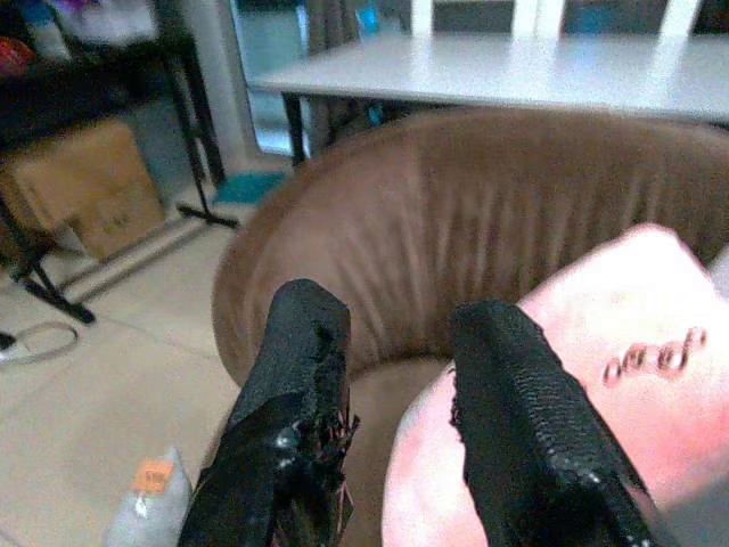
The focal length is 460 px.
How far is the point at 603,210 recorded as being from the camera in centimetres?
58.7

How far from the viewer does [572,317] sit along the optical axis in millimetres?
379

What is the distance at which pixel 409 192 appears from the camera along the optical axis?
2.156 ft

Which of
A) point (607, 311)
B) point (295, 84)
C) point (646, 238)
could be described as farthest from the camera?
point (295, 84)

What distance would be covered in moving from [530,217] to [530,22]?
82.7 centimetres

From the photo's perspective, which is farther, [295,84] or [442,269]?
[295,84]

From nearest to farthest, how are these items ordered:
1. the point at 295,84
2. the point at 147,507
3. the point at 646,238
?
the point at 646,238 → the point at 147,507 → the point at 295,84

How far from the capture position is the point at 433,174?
65.7cm

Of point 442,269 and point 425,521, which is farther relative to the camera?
point 442,269

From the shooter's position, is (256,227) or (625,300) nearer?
(625,300)

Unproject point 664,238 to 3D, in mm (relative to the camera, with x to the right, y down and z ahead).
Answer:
(284, -28, 437)

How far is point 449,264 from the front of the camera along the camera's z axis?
66.3cm

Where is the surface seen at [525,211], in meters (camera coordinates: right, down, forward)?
(0.217, -0.077, 0.623)

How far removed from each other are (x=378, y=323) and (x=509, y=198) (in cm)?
25.5

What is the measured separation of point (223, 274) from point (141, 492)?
300 mm

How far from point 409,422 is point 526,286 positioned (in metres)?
0.264

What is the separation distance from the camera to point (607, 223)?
0.584 metres

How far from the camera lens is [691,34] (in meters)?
1.071

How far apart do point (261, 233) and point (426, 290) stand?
0.249m

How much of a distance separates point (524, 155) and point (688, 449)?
43.5 centimetres

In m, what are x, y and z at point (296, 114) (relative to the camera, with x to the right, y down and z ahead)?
(-0.142, -0.319, 0.959)

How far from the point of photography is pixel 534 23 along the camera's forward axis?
1.184 metres

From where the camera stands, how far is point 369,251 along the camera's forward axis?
0.652m
